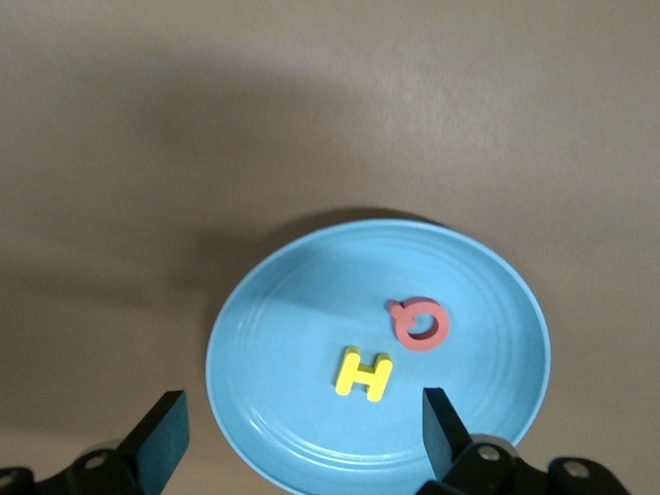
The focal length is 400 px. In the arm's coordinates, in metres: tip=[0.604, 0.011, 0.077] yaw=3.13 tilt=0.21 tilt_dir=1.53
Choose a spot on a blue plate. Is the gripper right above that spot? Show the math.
Blue plate: at (315, 298)
Where the gripper would land: (312, 309)
Offset right in the picture ≈ 0.002 m
Offset up in the picture ≈ 0.008 m
Picture right, in the arm's axes = (cos(yaw), sin(yaw)) = (cos(3.13), sin(3.13)) = (-1.000, 0.012)
Picture up, in the arm's axes = (-sin(yaw), cos(yaw)) = (-0.012, -1.000)
Move = offset right · picture right + offset up · picture up = 0.002 · (-1.000, 0.012) + 0.008 · (-0.012, -1.000) = (-0.002, -0.008) m
Goal = tip + move = (0.604, 0.011) + (-0.002, -0.008) = (0.602, 0.003) m
Distance to move = √((-0.002)² + (-0.008)²) = 0.008 m
Lined up (within 0.02 m)? 0.008 < 0.02, so yes
